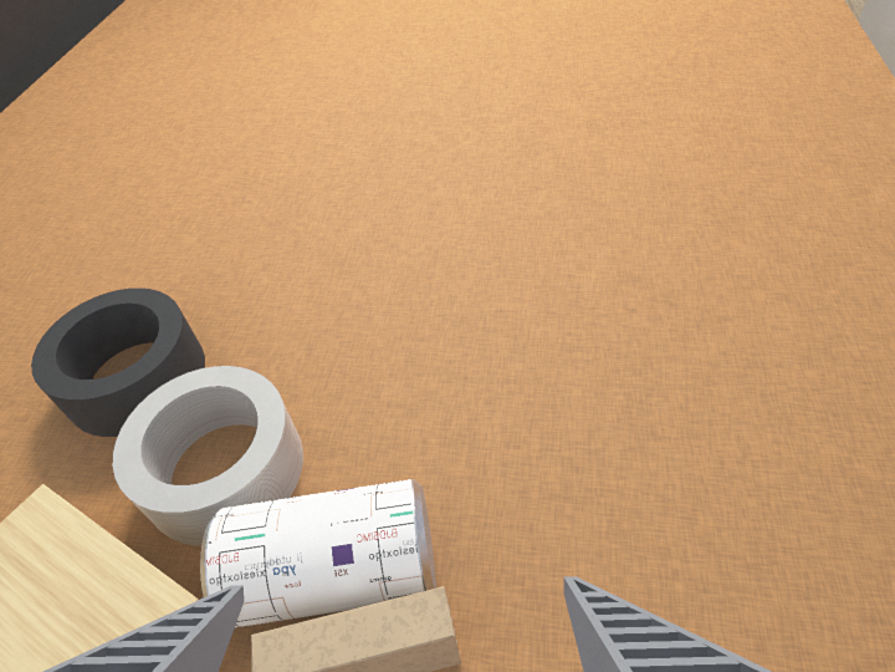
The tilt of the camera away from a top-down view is 42°.
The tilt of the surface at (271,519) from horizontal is 16°.
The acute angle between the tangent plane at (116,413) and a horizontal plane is 90°.
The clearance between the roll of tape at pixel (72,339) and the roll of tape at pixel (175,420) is 2 cm.
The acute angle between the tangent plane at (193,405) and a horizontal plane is 90°.
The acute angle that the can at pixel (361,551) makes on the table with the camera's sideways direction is 7°.
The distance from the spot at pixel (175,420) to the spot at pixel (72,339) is 13 cm.
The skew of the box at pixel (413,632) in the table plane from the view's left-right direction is 12°.
